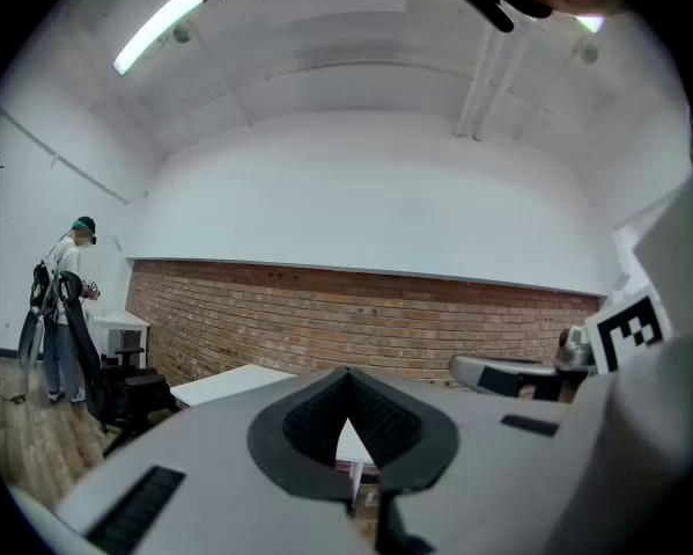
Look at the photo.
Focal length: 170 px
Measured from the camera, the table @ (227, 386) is 0.649m away.
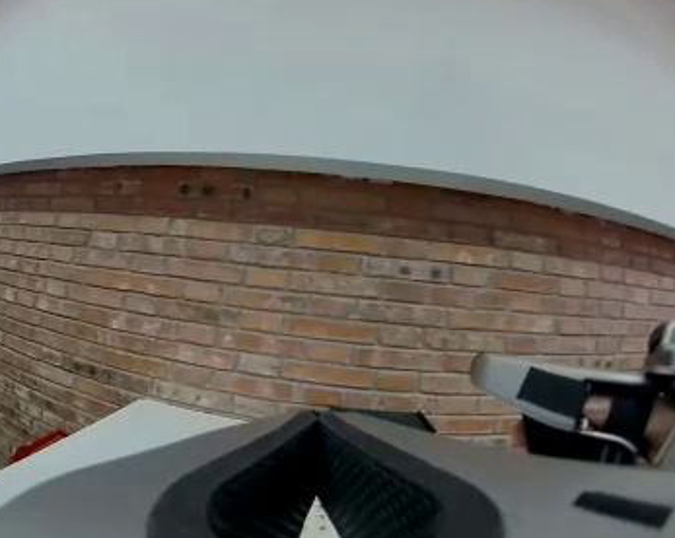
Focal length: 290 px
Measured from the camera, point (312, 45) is 0.676m away.
